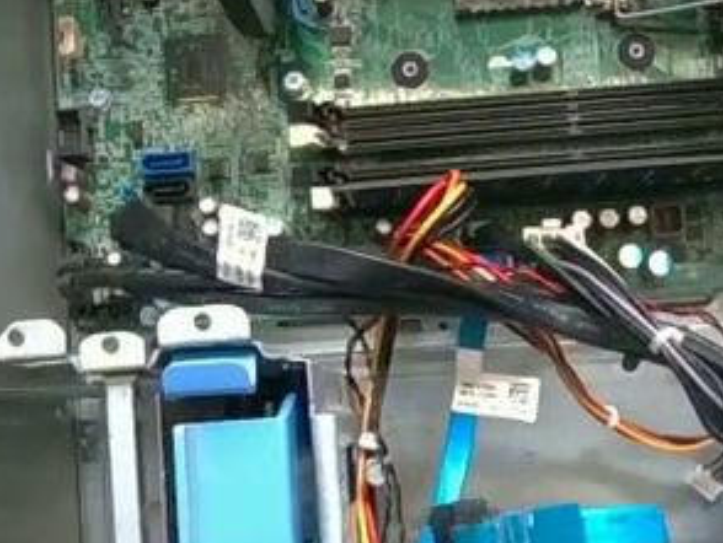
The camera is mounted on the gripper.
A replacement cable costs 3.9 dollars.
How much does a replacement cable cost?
A replacement cable costs 3.9 dollars.
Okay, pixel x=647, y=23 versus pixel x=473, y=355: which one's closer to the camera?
Pixel x=473, y=355 is nearer the lens.
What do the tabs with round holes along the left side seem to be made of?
They seem to be made of metal.
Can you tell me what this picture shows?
It shows the inside of a computer case, with a circuit board, memory slots, bundles of cables and some blue parts.
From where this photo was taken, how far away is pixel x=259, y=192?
Roughly 33.2cm from the viewpoint.
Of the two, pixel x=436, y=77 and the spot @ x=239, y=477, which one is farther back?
I'd go with pixel x=436, y=77.
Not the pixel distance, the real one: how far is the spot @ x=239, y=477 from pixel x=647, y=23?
About 22.6cm apart.
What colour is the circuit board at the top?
The circuit board is green.
